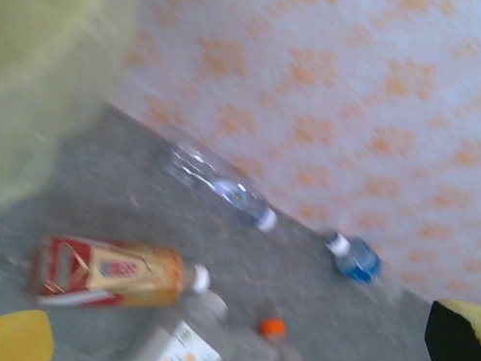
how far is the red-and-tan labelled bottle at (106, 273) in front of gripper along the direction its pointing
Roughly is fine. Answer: Looks like 21 cm.
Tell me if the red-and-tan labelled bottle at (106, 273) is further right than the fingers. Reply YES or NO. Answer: NO.
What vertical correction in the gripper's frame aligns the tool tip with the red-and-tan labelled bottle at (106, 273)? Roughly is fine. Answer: It's 16 cm down.
